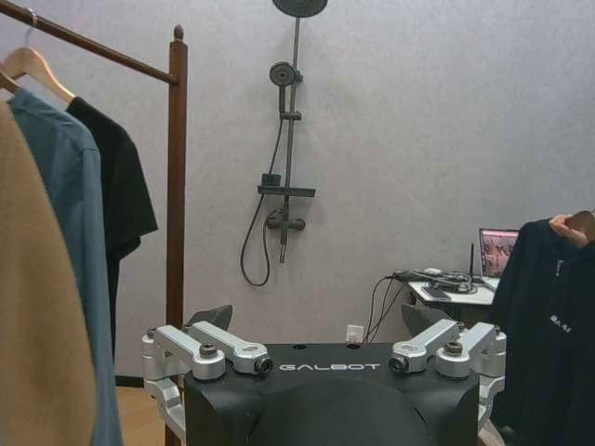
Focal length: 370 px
From the look of it, point <43, 346> is 1.5 feet from the camera.
Comparing how far the garment at <548, 325> and point <362, 122> are from the camera, the nearer is the garment at <548, 325>.
Measured point to point, the garment at <548, 325> and point <362, 122> are 3.9 feet apart.
Comparing how far point <360, 201> and point <564, 400> are from the camera, the nearer is point <564, 400>.
The scene depth at point <415, 85> is 5.9 feet.
